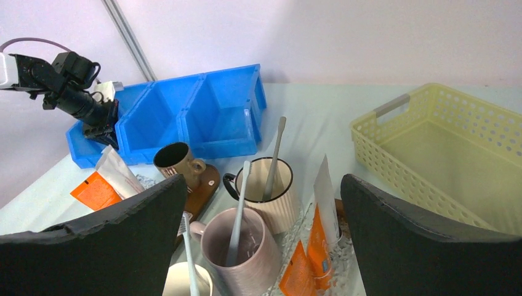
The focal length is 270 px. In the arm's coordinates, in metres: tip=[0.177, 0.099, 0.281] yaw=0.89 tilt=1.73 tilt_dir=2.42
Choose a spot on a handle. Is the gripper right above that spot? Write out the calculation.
Handle: pixel (229, 178)
Going straight down, the gripper lands at: (300, 281)
Gap right in the image ~ -0.103 m
Gap up in the image ~ 0.188 m
Image right, in the arm's axes = (cos(yaw), sin(yaw)) = (cos(0.89), sin(0.89)) = (0.629, 0.777)
Image up, in the arm's axes = (-sin(yaw), cos(yaw)) = (-0.777, 0.629)
Move = gap right * image right + gap up * image up = -0.103 * (0.629, 0.777) + 0.188 * (-0.777, 0.629) = (-0.211, 0.038) m
Target = tip + move = (0.177, 0.099) + (-0.211, 0.038) = (-0.034, 0.137) m
Distance to move = sqrt((-0.211)**2 + 0.038**2) = 0.214 m
Lined up (within 0.02 m)? 0.214 >= 0.02, so no
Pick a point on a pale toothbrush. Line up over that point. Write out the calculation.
Pale toothbrush: pixel (247, 166)
Going straight down, the gripper lands at: (300, 281)
Gap right in the image ~ -0.058 m
Gap up in the image ~ 0.161 m
Image right, in the arm's axes = (cos(yaw), sin(yaw)) = (cos(0.89), sin(0.89)) = (0.629, 0.777)
Image up, in the arm's axes = (-sin(yaw), cos(yaw)) = (-0.777, 0.629)
Move = gap right * image right + gap up * image up = -0.058 * (0.629, 0.777) + 0.161 * (-0.777, 0.629) = (-0.162, 0.056) m
Target = tip + move = (0.177, 0.099) + (-0.162, 0.056) = (0.015, 0.155) m
Distance to move = sqrt((-0.162)**2 + 0.056**2) = 0.171 m
Lined up before moving (within 0.02 m)? 0.171 >= 0.02, so no
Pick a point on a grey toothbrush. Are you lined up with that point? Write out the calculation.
Grey toothbrush: pixel (269, 187)
Going straight down, the gripper lands at: (300, 281)
Gap right in the image ~ -0.042 m
Gap up in the image ~ 0.171 m
Image right, in the arm's axes = (cos(yaw), sin(yaw)) = (cos(0.89), sin(0.89)) = (0.629, 0.777)
Image up, in the arm's axes = (-sin(yaw), cos(yaw)) = (-0.777, 0.629)
Move = gap right * image right + gap up * image up = -0.042 * (0.629, 0.777) + 0.171 * (-0.777, 0.629) = (-0.159, 0.075) m
Target = tip + move = (0.177, 0.099) + (-0.159, 0.075) = (0.018, 0.174) m
Distance to move = sqrt((-0.159)**2 + 0.075**2) = 0.176 m
Lined up (within 0.02 m)? 0.176 >= 0.02, so no
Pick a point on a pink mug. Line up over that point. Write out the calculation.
Pink mug: pixel (248, 277)
Going straight down, the gripper lands at: (300, 281)
Gap right in the image ~ -0.071 m
Gap up in the image ~ 0.039 m
Image right, in the arm's axes = (cos(yaw), sin(yaw)) = (cos(0.89), sin(0.89)) = (0.629, 0.777)
Image up, in the arm's axes = (-sin(yaw), cos(yaw)) = (-0.777, 0.629)
Move = gap right * image right + gap up * image up = -0.071 * (0.629, 0.777) + 0.039 * (-0.777, 0.629) = (-0.075, -0.031) m
Target = tip + move = (0.177, 0.099) + (-0.075, -0.031) = (0.102, 0.068) m
Distance to move = sqrt((-0.075)**2 + (-0.031)**2) = 0.081 m
Lined up before moving (within 0.02 m)? 0.081 >= 0.02, so no
